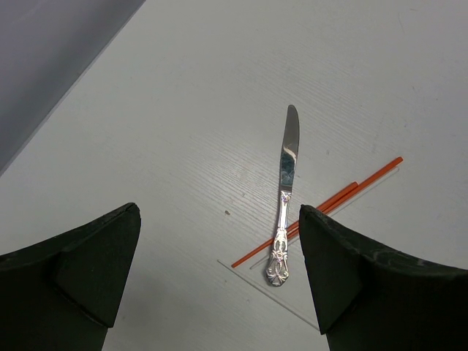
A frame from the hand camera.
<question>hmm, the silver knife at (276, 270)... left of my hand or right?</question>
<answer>right</answer>
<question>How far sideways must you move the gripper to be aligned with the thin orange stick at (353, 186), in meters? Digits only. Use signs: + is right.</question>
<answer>+0.165</answer>
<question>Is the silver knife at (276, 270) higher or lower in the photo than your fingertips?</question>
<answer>Lower.</answer>
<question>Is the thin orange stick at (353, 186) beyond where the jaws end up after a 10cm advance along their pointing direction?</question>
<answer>Yep.</answer>
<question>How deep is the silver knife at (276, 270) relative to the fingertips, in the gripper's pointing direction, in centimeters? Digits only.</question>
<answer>4.8</answer>
